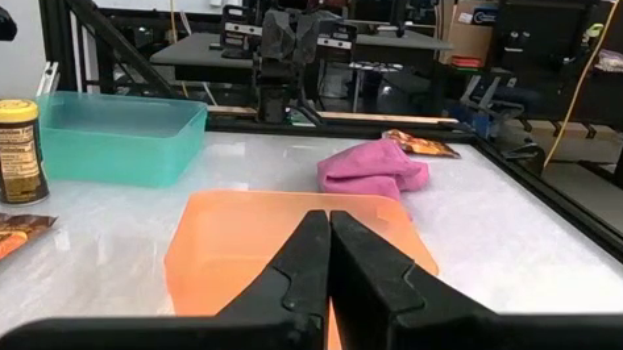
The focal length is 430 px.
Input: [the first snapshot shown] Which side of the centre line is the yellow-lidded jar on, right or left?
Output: Left
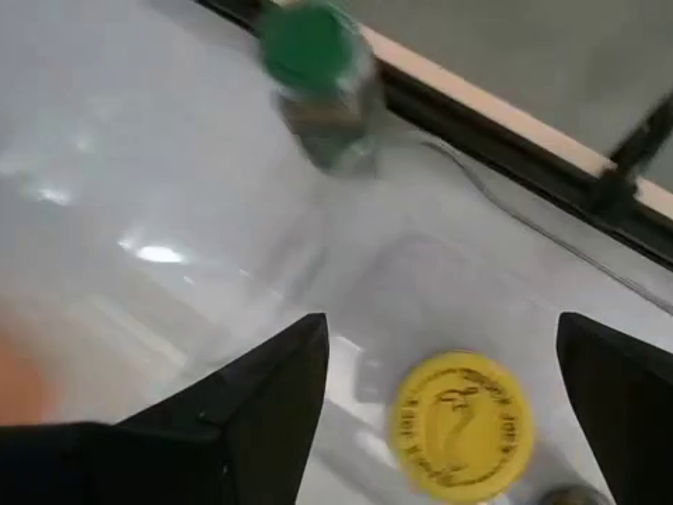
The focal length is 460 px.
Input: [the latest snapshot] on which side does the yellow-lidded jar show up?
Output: Right
